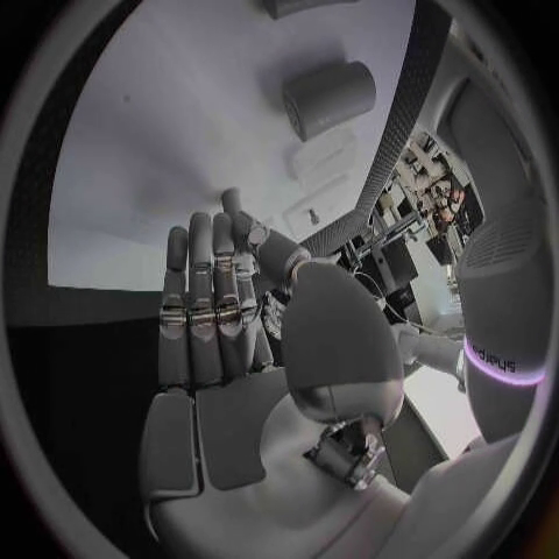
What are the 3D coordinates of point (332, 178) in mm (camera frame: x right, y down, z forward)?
(75, -107, 183)

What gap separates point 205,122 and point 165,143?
1.03 inches

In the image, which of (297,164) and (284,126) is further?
(297,164)

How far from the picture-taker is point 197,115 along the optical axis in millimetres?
64

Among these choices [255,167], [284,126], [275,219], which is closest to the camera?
[284,126]

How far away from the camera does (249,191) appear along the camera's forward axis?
143 millimetres

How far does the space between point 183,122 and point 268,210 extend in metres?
0.130

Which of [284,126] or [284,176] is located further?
[284,176]

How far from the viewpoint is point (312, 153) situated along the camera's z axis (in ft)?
0.428

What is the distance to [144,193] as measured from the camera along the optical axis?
8.3 centimetres

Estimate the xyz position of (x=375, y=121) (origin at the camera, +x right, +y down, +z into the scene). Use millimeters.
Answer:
(108, -136, 115)

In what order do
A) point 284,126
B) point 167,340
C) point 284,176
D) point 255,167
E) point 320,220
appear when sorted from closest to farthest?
point 167,340 → point 284,126 → point 255,167 → point 284,176 → point 320,220

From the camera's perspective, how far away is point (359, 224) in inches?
19.28

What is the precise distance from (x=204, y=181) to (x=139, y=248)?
0.295 ft

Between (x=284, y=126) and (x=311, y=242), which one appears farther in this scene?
(x=311, y=242)

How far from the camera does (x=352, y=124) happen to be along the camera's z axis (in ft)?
0.364

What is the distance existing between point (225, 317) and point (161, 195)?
9.1 cm

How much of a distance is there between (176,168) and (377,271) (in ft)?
4.522

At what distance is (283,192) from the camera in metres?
0.169

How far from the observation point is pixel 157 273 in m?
0.172

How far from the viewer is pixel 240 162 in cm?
11.0

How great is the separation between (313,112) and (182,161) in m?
0.087

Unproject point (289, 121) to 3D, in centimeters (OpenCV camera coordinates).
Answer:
(1.0, -9.3, 9.2)
